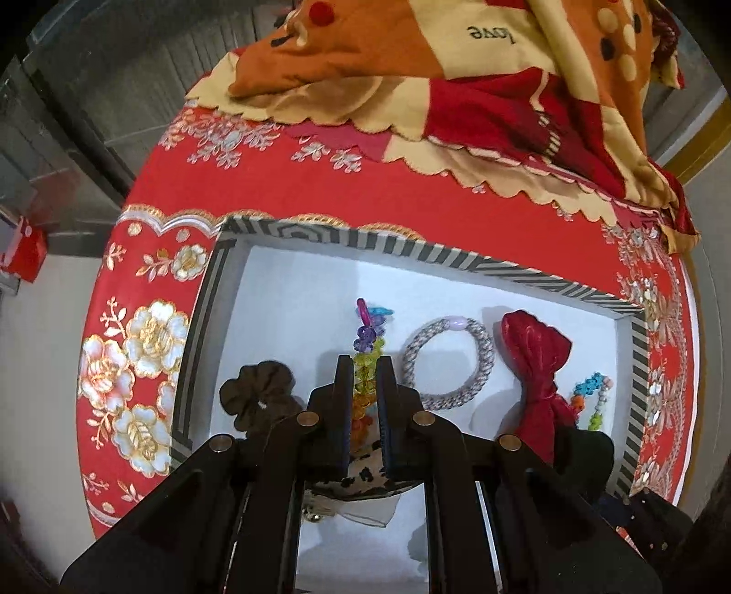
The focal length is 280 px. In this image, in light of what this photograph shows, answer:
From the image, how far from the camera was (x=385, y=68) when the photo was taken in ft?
0.654

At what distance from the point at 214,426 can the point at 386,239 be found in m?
0.153

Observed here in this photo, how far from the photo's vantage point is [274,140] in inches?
8.26

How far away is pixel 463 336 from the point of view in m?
0.169

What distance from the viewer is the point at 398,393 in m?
0.097

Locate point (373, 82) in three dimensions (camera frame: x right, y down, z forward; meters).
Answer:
(0.010, -0.196, 0.199)

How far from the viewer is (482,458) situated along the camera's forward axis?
0.067 meters

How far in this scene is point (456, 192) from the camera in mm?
204

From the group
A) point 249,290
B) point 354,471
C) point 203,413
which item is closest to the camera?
point 354,471

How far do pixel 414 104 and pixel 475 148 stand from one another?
0.219 ft

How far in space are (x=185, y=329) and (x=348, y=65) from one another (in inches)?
10.45

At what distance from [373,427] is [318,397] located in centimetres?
5.0

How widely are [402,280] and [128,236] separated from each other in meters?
0.221

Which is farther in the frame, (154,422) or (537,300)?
(537,300)

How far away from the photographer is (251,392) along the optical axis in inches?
5.32

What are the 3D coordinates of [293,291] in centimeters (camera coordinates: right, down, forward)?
(-4.2, -0.4, 17.0)

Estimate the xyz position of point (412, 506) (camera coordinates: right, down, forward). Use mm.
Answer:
(31, 129, 138)

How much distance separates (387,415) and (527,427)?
10.2 centimetres

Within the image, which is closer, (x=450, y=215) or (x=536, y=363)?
(x=536, y=363)

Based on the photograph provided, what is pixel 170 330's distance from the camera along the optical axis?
0.527 ft

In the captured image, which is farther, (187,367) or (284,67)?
(284,67)

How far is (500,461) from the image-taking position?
61mm

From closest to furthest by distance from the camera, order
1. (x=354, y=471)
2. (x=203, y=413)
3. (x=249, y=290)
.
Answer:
(x=354, y=471)
(x=203, y=413)
(x=249, y=290)
